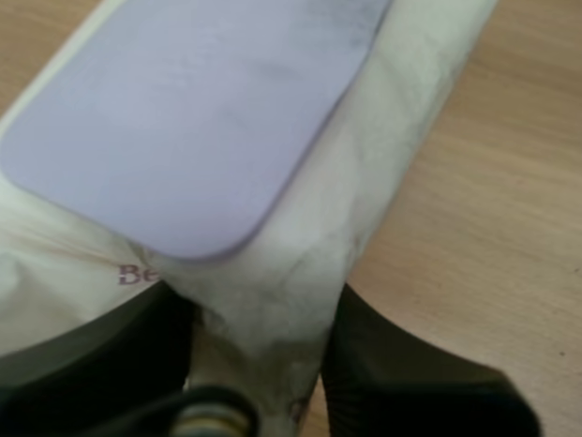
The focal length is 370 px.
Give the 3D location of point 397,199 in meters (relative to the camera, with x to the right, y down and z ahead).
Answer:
(0.047, -0.008, 0.159)

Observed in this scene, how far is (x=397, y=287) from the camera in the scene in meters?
0.146

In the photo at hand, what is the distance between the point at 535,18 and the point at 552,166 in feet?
0.310

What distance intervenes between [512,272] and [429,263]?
0.113 ft

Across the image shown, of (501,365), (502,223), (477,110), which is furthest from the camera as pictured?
(477,110)

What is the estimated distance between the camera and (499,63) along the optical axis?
0.614 feet

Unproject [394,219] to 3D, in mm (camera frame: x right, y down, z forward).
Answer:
(44, 1, 156)

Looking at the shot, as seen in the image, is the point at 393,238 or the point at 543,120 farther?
the point at 543,120

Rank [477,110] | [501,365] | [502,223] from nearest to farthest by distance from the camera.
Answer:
[501,365]
[502,223]
[477,110]

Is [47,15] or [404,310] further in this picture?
[47,15]

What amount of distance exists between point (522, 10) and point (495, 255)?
0.487 ft

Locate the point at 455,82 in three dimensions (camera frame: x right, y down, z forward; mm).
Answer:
(84, -69, 182)

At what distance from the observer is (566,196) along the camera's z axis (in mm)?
160

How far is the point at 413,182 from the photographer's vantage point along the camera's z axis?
0.162 metres

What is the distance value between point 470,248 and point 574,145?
3.10 inches

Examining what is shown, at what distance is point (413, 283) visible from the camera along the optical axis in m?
0.146

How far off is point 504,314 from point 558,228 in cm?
4.8

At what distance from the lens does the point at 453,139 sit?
17.1 centimetres

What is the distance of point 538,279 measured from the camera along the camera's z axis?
14.7 cm

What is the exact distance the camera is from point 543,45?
7.54 inches

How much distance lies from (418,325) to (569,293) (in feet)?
0.212

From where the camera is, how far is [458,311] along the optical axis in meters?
0.142

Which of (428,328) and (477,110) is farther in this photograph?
(477,110)
